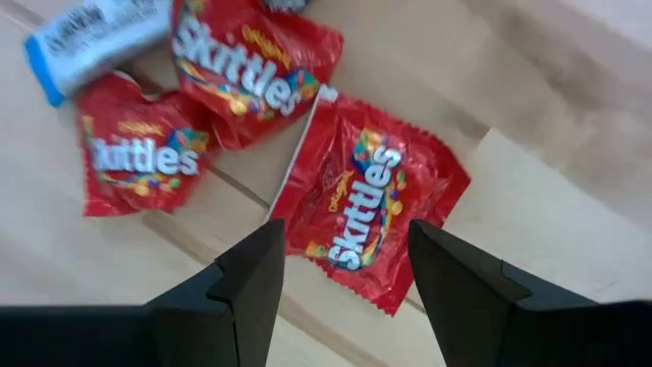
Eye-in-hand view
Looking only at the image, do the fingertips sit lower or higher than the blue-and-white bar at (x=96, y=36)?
lower

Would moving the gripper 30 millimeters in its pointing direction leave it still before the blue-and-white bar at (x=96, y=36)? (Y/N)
Y

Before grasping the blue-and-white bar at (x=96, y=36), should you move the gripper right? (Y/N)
N

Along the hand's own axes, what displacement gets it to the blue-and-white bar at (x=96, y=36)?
105 millimeters left, then 64 millimeters up, then 52 millimeters forward

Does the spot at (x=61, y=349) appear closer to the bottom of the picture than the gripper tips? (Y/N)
Y

